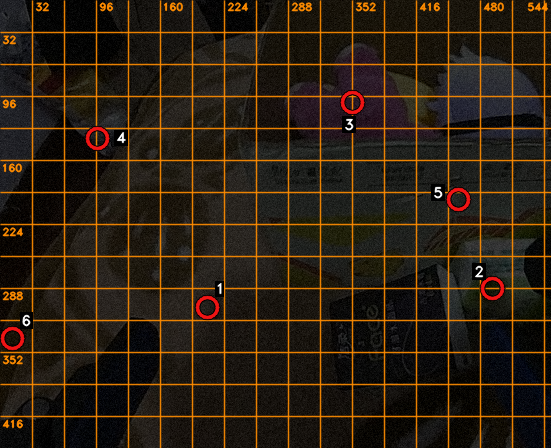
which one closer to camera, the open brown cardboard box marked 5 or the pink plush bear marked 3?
open brown cardboard box

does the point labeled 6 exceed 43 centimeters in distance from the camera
No.

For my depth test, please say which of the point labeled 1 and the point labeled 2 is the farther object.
point labeled 1

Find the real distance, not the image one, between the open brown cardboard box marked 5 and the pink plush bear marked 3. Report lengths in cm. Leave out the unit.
7.1

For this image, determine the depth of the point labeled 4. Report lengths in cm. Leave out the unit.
100.3

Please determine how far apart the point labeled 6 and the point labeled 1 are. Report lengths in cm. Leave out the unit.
22.4

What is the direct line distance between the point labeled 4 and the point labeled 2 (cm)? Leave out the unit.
105.5

